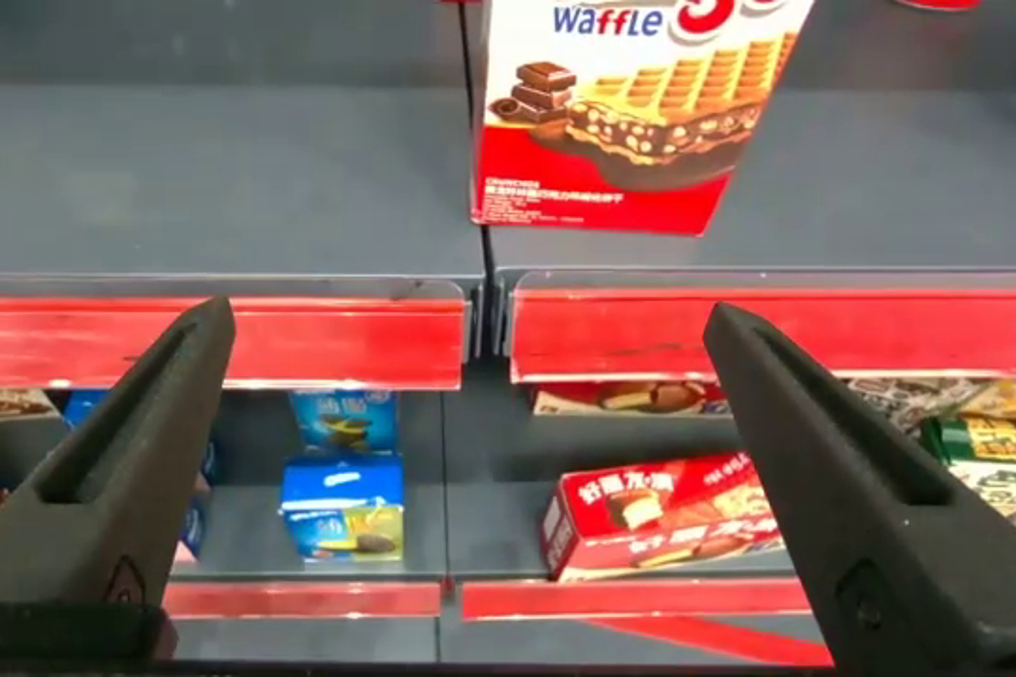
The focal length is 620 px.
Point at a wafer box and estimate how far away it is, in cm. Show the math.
Location: (631, 81)
Edge pixels: (480, 106), (760, 118)
Apparent size = sqrt((760 - 480)^2 + (118 - 106)^2) = 280 px
Actual size: about 10.0 cm
Depth = focal length * actual size / apparent size = 620 * 10.0 / 280 = 22.1 cm
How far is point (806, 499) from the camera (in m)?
0.092
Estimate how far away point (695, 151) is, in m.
0.229
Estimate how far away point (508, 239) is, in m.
0.262
